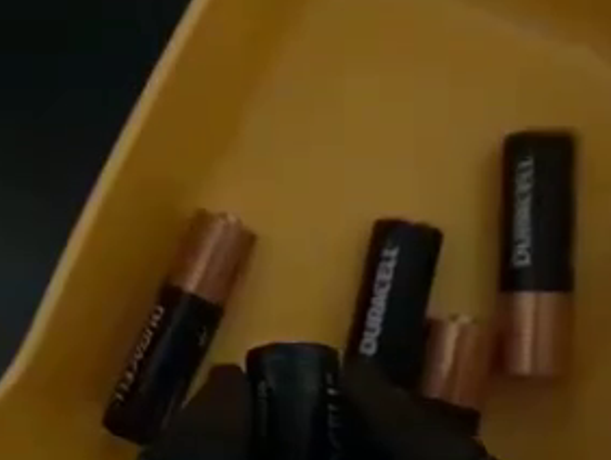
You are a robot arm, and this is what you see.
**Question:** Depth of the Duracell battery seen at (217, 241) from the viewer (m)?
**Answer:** 0.142

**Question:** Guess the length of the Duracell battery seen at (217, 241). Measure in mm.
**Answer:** 49

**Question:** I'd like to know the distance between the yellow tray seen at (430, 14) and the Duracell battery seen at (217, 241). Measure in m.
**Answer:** 0.068

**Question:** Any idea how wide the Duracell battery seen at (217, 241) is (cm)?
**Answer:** 1.3

